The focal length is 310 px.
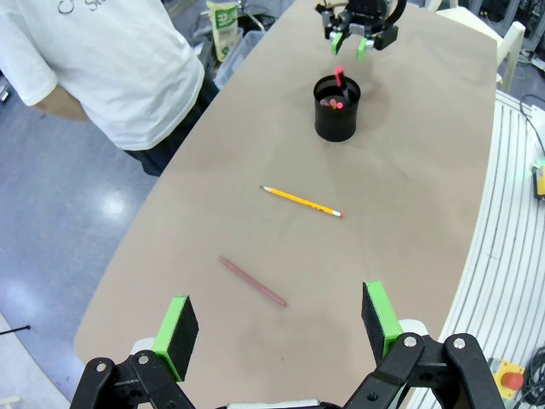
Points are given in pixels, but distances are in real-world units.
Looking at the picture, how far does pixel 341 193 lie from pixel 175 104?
1.667 ft

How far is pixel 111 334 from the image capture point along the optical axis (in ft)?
1.664

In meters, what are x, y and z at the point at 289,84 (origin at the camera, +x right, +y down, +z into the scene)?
(0.034, -0.279, 0.648)

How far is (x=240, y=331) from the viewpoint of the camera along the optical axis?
1.586 feet

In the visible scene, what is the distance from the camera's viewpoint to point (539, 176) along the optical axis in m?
0.583

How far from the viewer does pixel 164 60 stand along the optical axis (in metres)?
0.673

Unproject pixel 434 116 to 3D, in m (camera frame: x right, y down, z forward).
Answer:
(0.337, -0.199, 0.572)

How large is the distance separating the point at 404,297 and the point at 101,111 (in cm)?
78.0

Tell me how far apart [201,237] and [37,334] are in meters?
1.892

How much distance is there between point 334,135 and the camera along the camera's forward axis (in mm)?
561

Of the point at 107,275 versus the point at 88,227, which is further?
the point at 88,227

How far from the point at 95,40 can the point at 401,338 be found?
72.3 cm

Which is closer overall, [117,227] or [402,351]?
[402,351]

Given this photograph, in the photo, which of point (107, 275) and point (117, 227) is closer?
point (107, 275)

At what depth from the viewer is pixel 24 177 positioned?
6.503ft

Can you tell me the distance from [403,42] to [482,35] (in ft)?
0.941

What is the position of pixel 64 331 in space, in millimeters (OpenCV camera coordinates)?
(-1298, 748, 1491)

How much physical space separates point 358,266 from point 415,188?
0.592 feet

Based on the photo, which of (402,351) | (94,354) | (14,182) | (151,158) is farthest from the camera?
(14,182)

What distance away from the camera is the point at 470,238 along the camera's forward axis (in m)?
0.477

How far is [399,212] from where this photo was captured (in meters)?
0.515

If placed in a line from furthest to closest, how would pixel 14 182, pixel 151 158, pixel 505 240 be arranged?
1. pixel 14 182
2. pixel 151 158
3. pixel 505 240

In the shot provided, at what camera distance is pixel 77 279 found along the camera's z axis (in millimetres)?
1599
